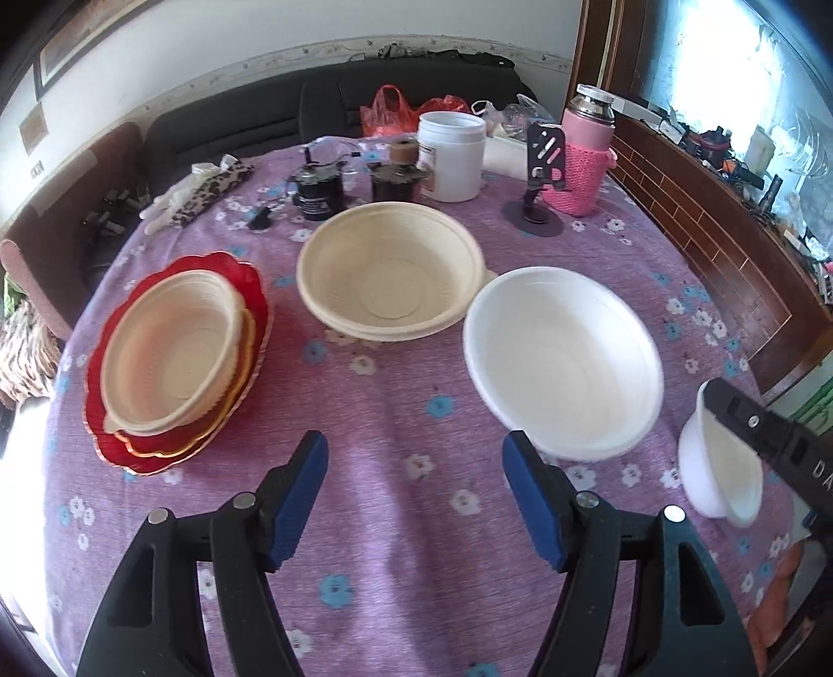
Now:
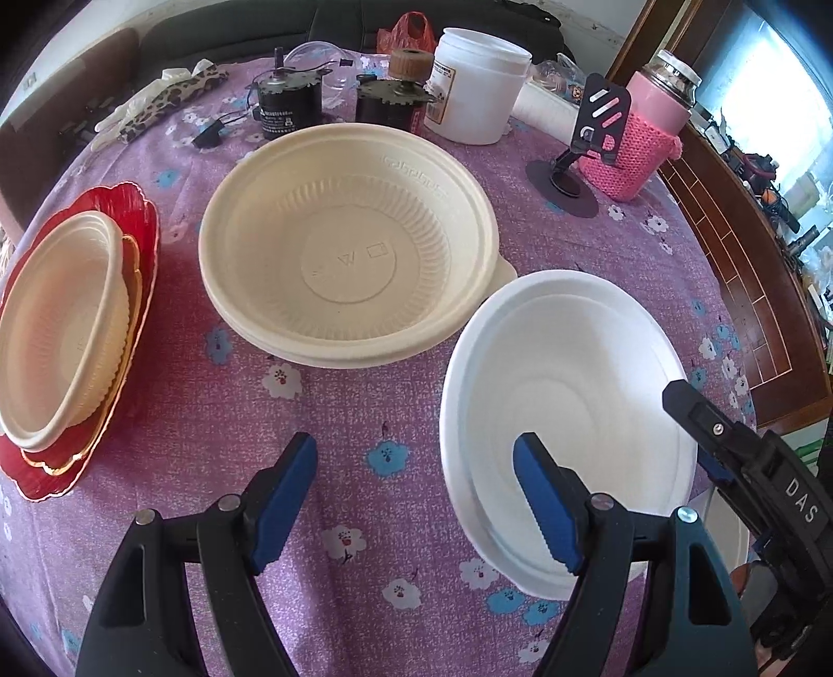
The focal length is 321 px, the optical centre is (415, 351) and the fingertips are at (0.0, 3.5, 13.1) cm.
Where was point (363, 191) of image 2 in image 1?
[391, 248]
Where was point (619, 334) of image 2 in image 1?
[584, 305]
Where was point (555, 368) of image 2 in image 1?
[545, 337]
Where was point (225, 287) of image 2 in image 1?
[325, 311]
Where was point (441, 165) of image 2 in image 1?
[439, 221]
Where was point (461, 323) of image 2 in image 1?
[465, 310]
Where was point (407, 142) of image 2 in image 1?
[413, 210]
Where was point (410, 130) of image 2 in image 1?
[413, 201]
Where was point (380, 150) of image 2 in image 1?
[396, 218]
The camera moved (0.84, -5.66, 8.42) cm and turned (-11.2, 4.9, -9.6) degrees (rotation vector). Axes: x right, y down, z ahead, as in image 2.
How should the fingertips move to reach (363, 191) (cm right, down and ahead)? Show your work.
Match in image 1: (391, 248)
Lens distortion: too large to triangulate
Estimated depth ≈ 18.7 cm
Right of the camera ≈ -3.4 cm
Down from the camera ≈ -10.3 cm
Offset = (right, down, depth) - fingertips = (-3.4, -10.3, 18.7) - (0.0, 3.5, 13.1) = (-3.4, -13.8, 5.6) cm
Would closing now pinch that exact spot? no
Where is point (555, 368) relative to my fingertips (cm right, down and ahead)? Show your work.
Match in image 1: (545, 337)
Lens distortion: small
With the camera's turn undone = (545, 337) rotated by (11.2, -4.9, 9.6) degrees = (522, 294)
Shift in y = 294 - 368 = -74 px
Pixels from centre = 294 - 351 = -57 px
Depth = (focal length · move down - pixels from centre · move ahead) / shift = (321 · (-5.66) - (-57) · 8.42) / (-74) = (-1816.86 - (-479.94)) / (-74) = -1336.92 / (-74) = 18.1 cm
Right of the camera ≈ 8.5 cm
Down from the camera ≈ 1.1 cm
Offset = (right, down, depth) - fingertips = (8.5, 1.1, 18.1) - (0.0, 3.5, 13.1) = (8.5, -2.4, 5.0) cm
Would closing now pinch that exact spot? no
